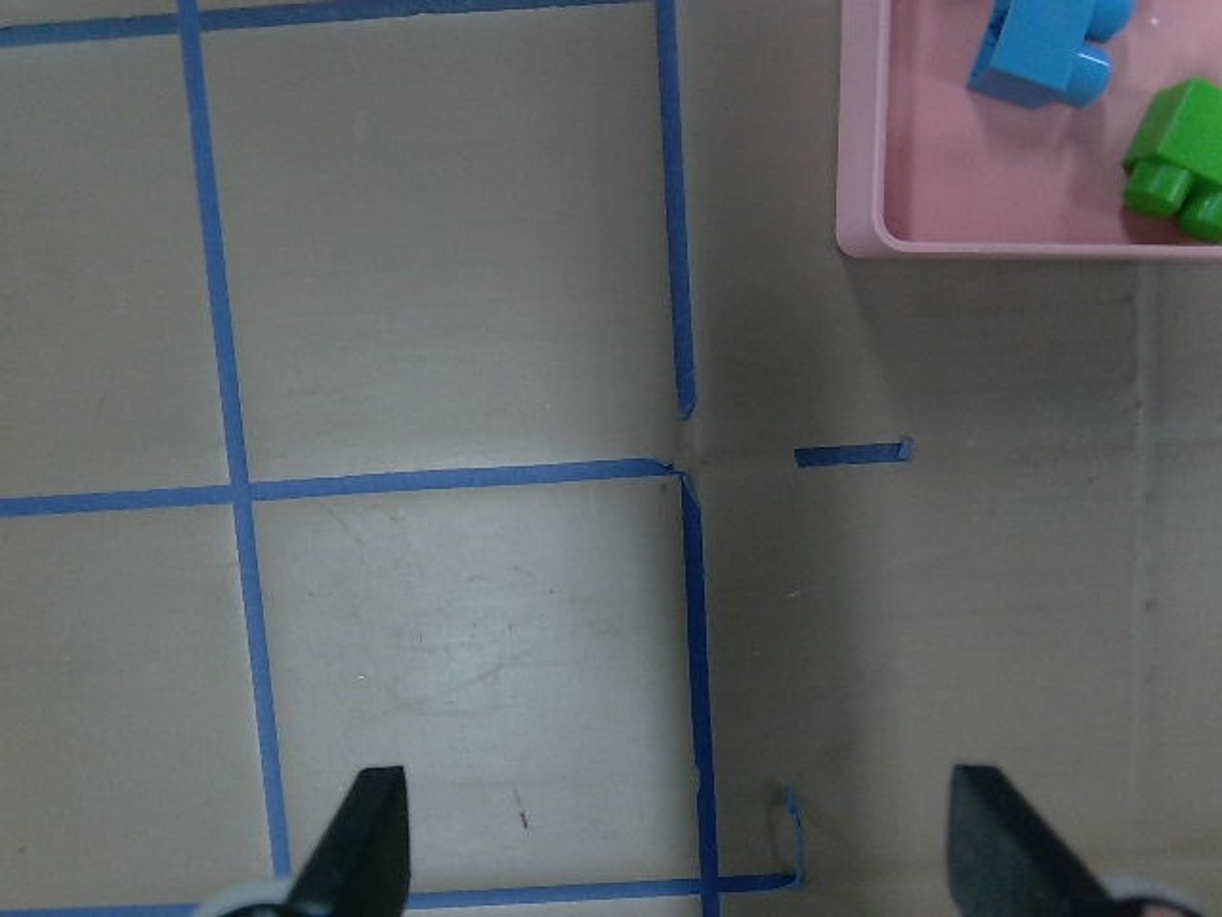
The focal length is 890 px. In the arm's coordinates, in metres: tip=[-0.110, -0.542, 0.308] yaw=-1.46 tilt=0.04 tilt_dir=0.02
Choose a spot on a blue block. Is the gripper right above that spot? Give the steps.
Blue block: at (1037, 62)
Spot straight below the gripper: (641, 526)
Gap right in the image ~ 0.187 m
Gap up in the image ~ 0.221 m
Image right, in the arm's axes = (cos(yaw), sin(yaw)) = (cos(-1.46), sin(-1.46)) = (0.111, -0.994)
Image up, in the arm's axes = (-sin(yaw), cos(yaw)) = (0.994, 0.111)
Move = gap right * image right + gap up * image up = 0.187 * (0.111, -0.994) + 0.221 * (0.994, 0.111) = (0.240, -0.161) m
Target = tip + move = (-0.110, -0.542) + (0.240, -0.161) = (0.130, -0.703) m
Length of the move = sqrt(0.240**2 + (-0.161)**2) = 0.289 m
Lined up (within 0.02 m)? 0.289 >= 0.02, so no
